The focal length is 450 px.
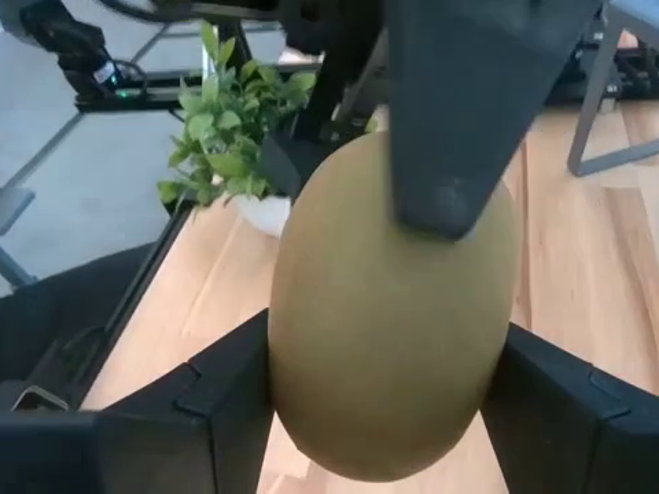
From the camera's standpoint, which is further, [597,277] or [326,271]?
[597,277]

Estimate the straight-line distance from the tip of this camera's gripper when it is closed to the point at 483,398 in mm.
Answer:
30

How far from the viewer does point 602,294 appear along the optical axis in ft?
1.066

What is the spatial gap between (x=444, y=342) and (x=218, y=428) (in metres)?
0.038

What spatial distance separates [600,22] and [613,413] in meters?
0.508

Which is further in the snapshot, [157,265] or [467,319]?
[157,265]

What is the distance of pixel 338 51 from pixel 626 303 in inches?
11.43

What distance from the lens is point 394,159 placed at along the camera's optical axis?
0.221ft

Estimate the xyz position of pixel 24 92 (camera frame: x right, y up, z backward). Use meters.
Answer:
(-1.821, 0.922, -2.696)

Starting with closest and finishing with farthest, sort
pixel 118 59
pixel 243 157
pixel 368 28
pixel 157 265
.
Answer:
pixel 368 28 < pixel 243 157 < pixel 157 265 < pixel 118 59

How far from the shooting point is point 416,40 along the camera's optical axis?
6.7cm

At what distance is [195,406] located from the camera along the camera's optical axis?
0.200ft

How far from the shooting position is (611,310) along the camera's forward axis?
1.034 ft

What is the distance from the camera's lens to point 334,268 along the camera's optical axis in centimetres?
7.6

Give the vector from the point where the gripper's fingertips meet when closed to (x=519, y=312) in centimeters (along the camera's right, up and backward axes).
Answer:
(12.9, -2.9, -22.1)

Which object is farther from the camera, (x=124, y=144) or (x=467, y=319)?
(x=124, y=144)

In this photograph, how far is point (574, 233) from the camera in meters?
0.363

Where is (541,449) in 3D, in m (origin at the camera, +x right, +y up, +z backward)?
(0.035, -0.034, -0.073)

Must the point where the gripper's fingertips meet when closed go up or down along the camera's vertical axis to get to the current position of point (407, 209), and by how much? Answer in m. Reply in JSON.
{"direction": "up", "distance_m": 0.025}

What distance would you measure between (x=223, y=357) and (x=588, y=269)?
0.342 m

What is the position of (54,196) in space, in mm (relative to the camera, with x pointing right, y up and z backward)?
(-1183, 216, -1942)

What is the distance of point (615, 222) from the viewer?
361 mm

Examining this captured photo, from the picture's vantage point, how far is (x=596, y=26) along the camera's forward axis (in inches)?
17.31

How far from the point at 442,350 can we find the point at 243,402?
0.034 metres

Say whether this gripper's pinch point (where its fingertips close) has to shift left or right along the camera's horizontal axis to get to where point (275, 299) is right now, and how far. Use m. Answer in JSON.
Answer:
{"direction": "left", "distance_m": 0.024}

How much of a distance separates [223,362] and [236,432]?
11mm

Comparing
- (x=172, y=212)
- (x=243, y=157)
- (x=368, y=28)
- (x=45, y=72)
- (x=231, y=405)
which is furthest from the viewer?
(x=45, y=72)
